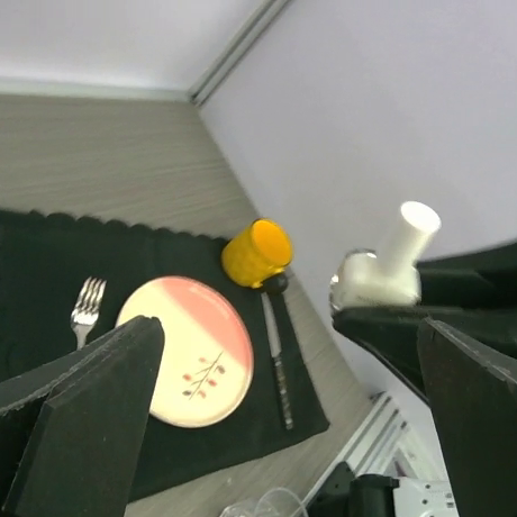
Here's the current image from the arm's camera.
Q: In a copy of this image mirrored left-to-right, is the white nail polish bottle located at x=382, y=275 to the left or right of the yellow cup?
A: left
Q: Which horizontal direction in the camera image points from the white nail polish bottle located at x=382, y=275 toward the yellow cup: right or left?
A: left
